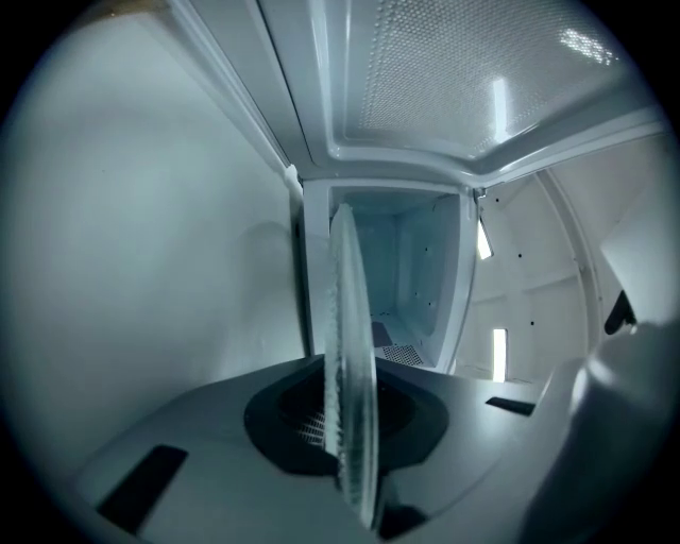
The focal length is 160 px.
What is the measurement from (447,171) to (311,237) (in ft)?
0.54

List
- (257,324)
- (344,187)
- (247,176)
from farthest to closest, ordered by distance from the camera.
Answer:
(344,187)
(257,324)
(247,176)

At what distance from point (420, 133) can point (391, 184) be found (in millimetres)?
74

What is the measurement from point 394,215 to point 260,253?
14.55 inches

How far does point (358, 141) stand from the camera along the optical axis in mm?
109

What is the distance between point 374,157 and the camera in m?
0.12

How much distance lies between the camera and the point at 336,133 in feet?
0.32

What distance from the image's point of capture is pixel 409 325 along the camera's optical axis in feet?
1.16

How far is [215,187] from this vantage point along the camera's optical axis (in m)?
0.06

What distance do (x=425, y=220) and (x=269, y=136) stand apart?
286 mm

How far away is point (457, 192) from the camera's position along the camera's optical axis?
6.64 inches

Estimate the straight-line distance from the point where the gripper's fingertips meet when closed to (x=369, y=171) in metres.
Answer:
0.17

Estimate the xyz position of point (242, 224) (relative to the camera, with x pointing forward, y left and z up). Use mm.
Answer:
(94, 63, 33)

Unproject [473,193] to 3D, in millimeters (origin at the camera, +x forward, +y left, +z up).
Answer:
(167, -182, 109)

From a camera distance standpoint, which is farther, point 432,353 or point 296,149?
point 432,353

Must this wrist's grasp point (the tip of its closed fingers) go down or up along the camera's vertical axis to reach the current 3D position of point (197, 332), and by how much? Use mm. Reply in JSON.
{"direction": "up", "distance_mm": 28}

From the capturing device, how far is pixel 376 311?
18.02 inches

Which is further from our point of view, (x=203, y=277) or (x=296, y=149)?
(x=296, y=149)

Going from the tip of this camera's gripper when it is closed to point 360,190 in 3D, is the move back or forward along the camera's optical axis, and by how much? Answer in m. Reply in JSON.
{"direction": "forward", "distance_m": 0.081}

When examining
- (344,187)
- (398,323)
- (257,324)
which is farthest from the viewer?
(398,323)

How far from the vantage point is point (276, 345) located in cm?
14.5

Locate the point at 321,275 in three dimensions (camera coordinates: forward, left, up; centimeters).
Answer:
(19.0, 2.1, -0.2)

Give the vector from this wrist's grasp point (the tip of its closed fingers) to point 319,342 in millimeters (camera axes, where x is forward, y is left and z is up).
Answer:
(100, 35, -41)

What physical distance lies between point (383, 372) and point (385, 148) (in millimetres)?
167

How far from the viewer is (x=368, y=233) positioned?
1.415 feet

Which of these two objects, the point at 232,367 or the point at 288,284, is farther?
the point at 288,284

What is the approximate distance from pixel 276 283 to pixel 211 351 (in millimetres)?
93
